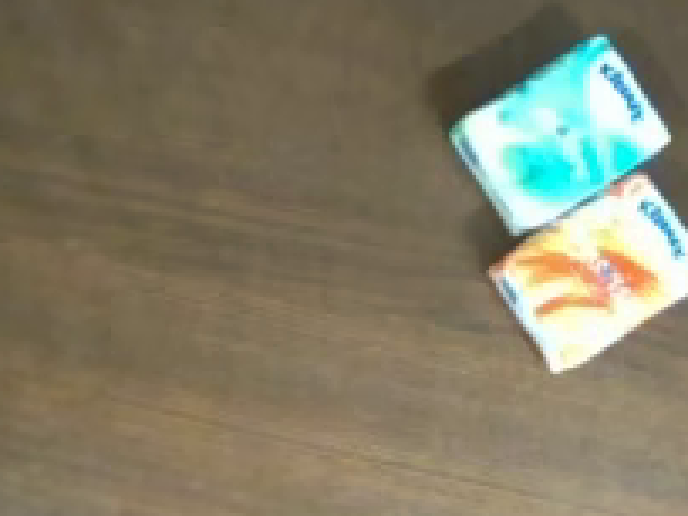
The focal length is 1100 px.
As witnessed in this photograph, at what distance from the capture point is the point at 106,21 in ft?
1.513

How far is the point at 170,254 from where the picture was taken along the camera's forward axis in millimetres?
453

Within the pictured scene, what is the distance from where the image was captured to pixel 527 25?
0.488 m

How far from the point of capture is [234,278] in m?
0.456

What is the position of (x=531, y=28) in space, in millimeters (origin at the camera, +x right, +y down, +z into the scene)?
(82, -100, 488)

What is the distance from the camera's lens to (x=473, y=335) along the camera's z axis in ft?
1.533

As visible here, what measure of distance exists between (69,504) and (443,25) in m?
0.256

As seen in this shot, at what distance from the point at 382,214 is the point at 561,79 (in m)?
0.093

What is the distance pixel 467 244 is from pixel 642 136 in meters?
0.085

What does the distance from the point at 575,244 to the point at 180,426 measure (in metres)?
0.178

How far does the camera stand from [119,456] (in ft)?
1.444

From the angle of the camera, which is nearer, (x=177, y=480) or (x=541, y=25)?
(x=177, y=480)

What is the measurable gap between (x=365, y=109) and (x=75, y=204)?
5.04 inches

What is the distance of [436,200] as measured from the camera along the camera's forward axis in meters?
0.472

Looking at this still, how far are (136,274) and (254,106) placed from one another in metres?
0.087

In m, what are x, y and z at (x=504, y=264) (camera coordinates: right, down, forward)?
(0.066, 0.003, 0.454)

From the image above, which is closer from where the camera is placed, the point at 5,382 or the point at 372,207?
the point at 5,382

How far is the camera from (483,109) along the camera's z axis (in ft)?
1.503

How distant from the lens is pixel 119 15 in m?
0.462

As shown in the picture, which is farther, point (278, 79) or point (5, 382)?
point (278, 79)

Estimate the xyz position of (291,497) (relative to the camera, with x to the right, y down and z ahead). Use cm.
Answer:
(-2.2, 9.9, 44.8)
